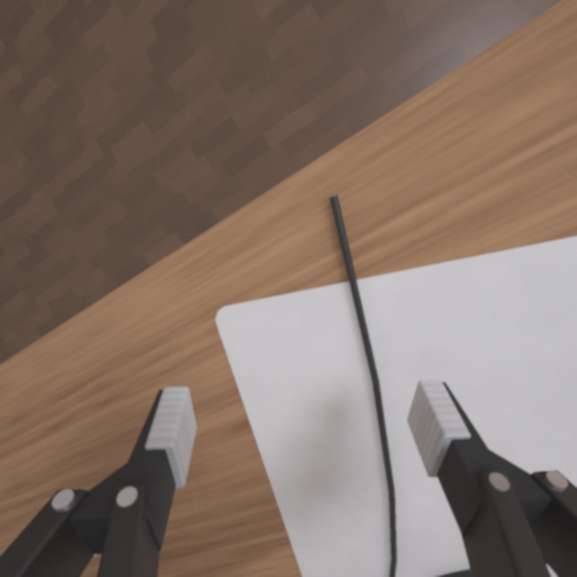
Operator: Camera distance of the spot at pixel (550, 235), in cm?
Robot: 13.8 centimeters
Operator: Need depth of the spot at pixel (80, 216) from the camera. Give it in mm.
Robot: 987 millimeters
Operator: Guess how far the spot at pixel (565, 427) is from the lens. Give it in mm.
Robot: 159 millimeters
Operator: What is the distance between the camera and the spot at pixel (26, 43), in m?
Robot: 0.874 meters
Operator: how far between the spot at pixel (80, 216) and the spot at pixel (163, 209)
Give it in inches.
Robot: 10.2 inches
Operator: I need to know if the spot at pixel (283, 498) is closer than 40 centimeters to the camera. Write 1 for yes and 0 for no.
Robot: 1
